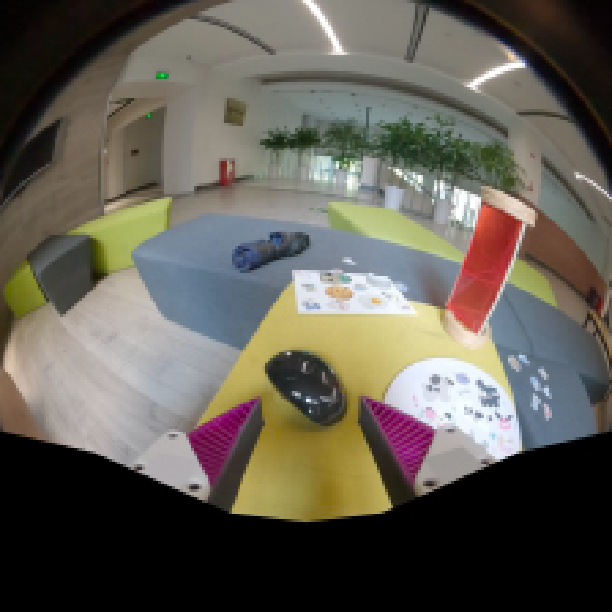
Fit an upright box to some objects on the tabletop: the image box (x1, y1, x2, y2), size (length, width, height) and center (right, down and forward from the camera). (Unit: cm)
black computer mouse: [265, 350, 347, 426], [8.8, 5.1, 3.8], [0.1, 8.7, 23.6] cm

